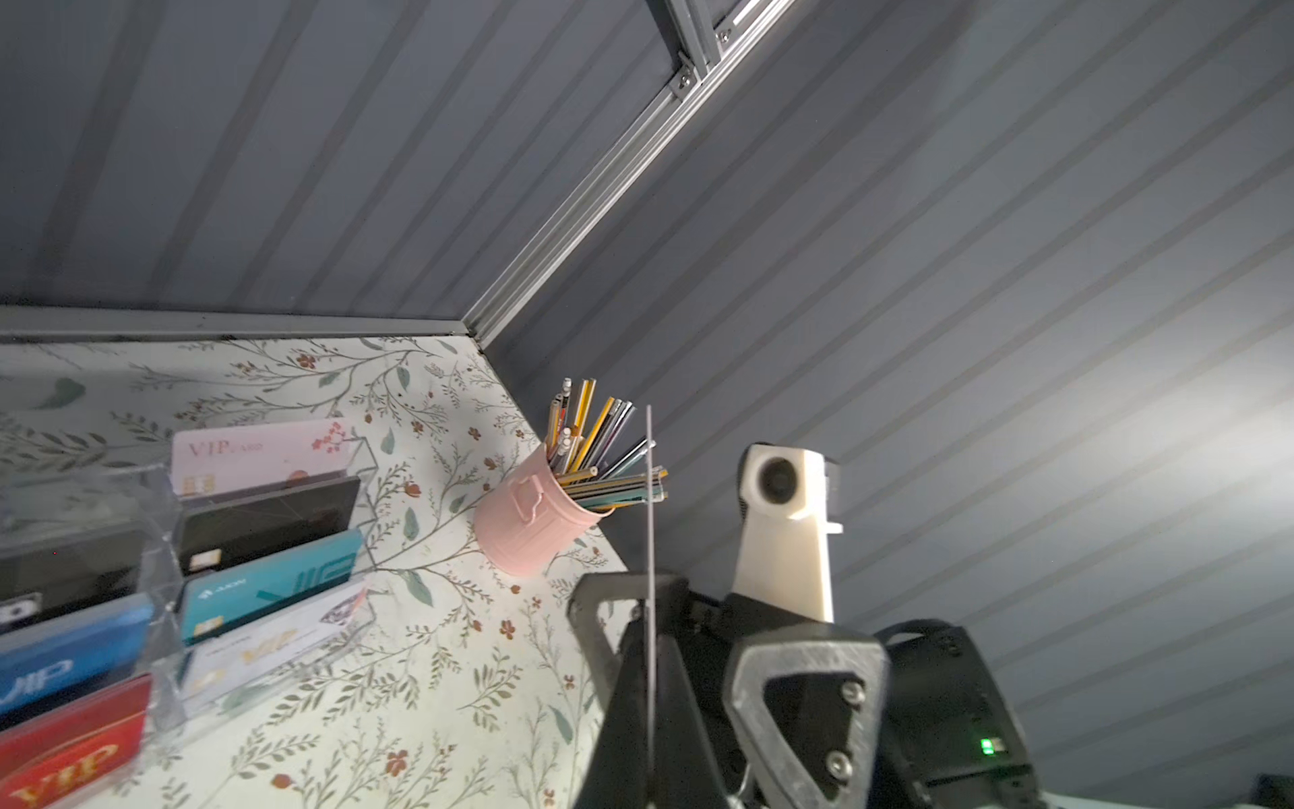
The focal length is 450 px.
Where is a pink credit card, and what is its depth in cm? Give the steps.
Pixel: (222, 459)
Edge pixels: (258, 425), (264, 484)
Size in pixels = √((264 - 258)² + (484 - 425)²) = 59 px
Real size ≈ 3.2 cm
Distance = focal length × real size / size in pixels = 450 × 3.2 / 59 = 24.4 cm
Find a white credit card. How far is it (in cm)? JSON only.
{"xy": [240, 655], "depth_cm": 24.2}
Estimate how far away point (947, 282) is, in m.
0.504
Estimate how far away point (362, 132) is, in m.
0.358
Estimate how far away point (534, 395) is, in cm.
70.0
